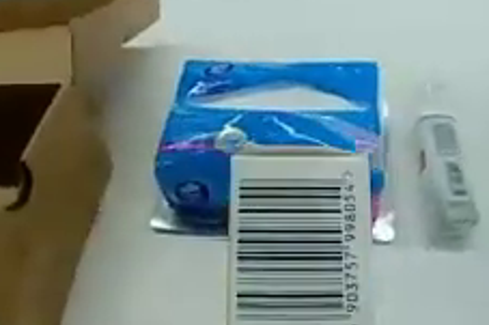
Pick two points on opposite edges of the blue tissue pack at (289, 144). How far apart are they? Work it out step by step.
True size ~ 12.8 cm
Edge pixels: (160, 144), (382, 144)
Apparent size = 382 - 160 = 222 px
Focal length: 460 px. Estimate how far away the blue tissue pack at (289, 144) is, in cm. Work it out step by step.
Depth = focal length * true size / apparent size = 460 * 12.8 / 222 = 26.5 cm
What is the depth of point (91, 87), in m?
0.276
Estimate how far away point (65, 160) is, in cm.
25.5
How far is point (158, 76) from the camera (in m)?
0.384
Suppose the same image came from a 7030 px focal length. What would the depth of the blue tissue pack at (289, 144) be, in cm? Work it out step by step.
Depth = focal length * true size / apparent size = 7030 * 12.8 / 222 = 405.3 cm
